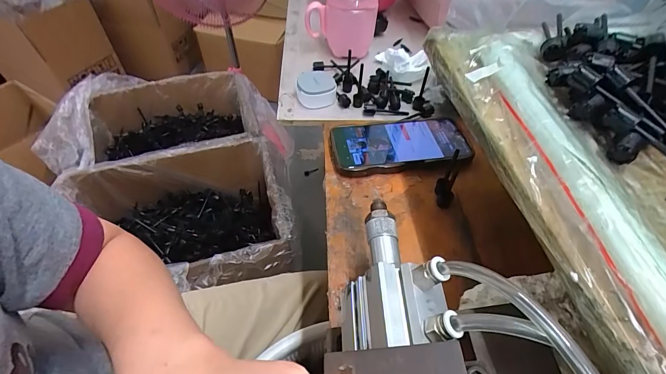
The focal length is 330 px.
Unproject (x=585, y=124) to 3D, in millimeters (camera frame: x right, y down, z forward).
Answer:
(174, -43, 226)

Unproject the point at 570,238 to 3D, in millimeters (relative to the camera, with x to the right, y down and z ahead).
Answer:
(122, 27, 170)

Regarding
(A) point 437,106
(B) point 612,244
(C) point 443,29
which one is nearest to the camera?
(B) point 612,244

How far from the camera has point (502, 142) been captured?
0.22m

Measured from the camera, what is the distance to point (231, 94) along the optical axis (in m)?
1.03

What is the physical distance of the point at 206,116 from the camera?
1.02 m

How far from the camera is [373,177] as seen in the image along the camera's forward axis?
0.38 m

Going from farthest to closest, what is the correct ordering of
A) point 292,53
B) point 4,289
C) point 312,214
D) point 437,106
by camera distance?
1. point 312,214
2. point 292,53
3. point 437,106
4. point 4,289

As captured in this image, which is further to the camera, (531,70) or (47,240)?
(531,70)

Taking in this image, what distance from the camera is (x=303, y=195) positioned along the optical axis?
1416 mm

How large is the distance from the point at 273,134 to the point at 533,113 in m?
0.90

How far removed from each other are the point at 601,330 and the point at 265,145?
2.423 ft

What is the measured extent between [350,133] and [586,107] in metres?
0.24

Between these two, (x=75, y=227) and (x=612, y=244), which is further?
(x=75, y=227)

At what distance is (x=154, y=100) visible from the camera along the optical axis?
980 mm

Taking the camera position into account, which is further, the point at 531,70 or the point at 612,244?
the point at 531,70

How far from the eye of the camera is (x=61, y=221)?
242 millimetres

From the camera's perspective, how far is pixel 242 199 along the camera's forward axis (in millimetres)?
900

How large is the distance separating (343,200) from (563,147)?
21.0 cm

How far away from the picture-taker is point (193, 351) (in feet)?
0.59

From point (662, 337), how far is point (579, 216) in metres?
0.06

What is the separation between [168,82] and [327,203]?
2.766 ft

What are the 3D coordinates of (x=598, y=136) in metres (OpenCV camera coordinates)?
(0.179, -0.034, 0.222)
